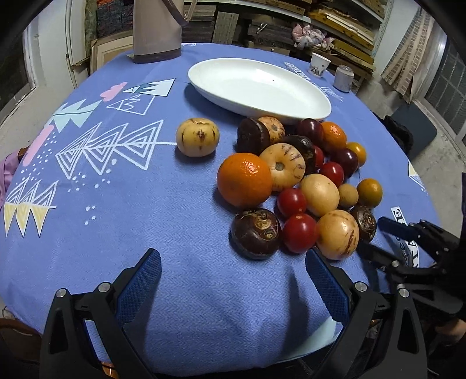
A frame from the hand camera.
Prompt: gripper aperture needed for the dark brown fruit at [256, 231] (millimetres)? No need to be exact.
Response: 38 millimetres.

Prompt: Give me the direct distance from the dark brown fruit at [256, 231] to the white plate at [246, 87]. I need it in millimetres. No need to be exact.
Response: 280 millimetres.

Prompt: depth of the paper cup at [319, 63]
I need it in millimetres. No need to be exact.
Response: 434 millimetres.

